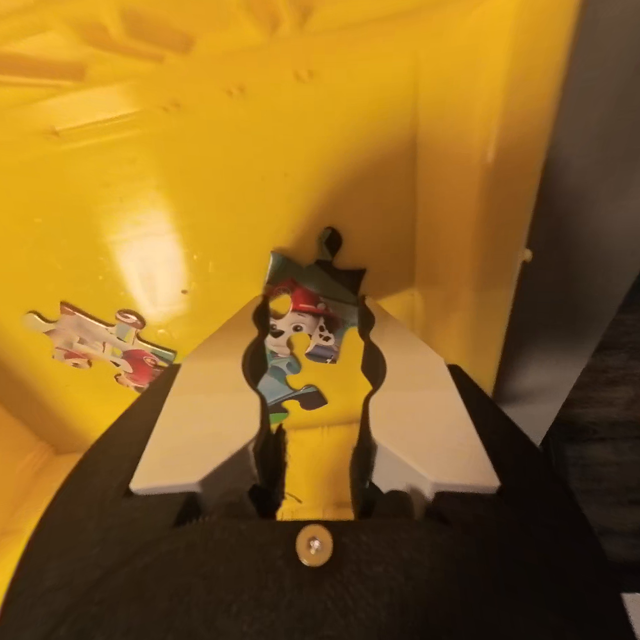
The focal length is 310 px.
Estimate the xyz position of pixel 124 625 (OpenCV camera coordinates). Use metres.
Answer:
(-0.026, 0.041, 0.040)

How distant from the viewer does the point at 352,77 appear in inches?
4.12

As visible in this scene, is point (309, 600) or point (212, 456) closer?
point (309, 600)

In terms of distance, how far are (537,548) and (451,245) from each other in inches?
3.17

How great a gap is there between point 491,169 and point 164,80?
0.335ft

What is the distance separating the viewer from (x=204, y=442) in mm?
69

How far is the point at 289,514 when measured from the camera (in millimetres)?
172

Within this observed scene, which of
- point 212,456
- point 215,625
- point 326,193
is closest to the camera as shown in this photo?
point 215,625

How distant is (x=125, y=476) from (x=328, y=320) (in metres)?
0.111

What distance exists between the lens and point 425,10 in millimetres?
66

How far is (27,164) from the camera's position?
123 millimetres

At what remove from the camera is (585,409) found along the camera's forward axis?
120.1 centimetres

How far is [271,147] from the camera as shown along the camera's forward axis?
0.387 ft

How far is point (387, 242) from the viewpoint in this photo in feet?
0.449

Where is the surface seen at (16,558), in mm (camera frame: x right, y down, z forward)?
(-177, 139, 178)

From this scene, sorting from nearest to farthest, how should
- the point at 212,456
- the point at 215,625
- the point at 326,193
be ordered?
the point at 215,625 → the point at 212,456 → the point at 326,193

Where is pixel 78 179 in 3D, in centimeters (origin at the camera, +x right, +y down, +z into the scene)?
(-9.5, -5.5, 12.6)

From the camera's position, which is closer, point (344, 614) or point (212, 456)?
point (344, 614)

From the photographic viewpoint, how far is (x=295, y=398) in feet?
0.630

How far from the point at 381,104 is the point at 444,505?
11.9 cm

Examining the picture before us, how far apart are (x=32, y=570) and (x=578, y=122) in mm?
188

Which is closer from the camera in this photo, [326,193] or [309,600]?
[309,600]

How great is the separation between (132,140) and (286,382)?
0.132 m
